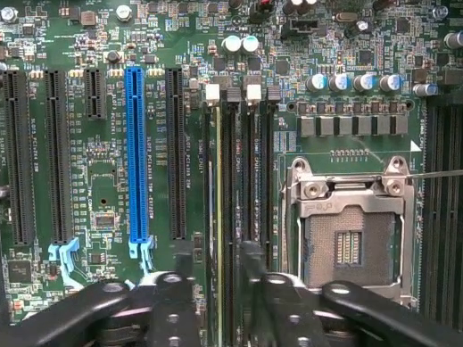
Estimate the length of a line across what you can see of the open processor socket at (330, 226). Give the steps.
Real size: about 7.3 cm
Endpoints: (287, 225), (412, 229)
Apparent size = sqrt((412 - 287)^2 + (229 - 225)^2) = 125 px
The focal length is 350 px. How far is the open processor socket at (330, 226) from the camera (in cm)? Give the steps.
Depth = focal length * real size / apparent size = 350 * 7.3 / 125 = 20.4 cm
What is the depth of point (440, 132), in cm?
19.1
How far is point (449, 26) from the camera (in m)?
0.191
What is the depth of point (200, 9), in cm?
18.4
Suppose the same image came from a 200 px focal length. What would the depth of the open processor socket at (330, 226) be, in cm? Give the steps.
Depth = focal length * real size / apparent size = 200 * 7.3 / 125 = 11.7 cm
